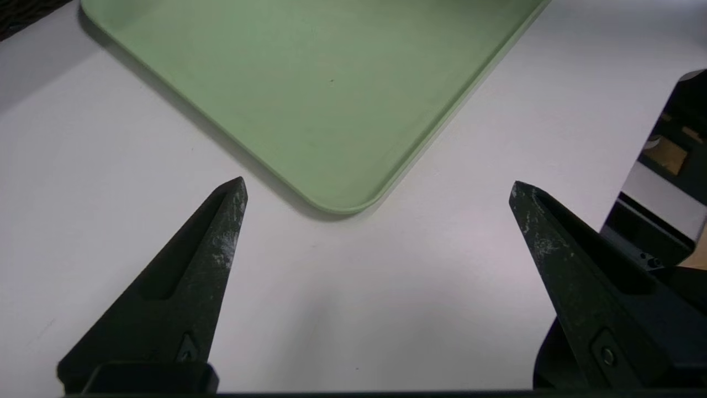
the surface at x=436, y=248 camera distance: 24 centimeters
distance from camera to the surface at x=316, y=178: 24 centimeters
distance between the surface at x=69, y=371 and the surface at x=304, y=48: 27 centimeters
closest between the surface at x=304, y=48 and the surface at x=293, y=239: the surface at x=293, y=239
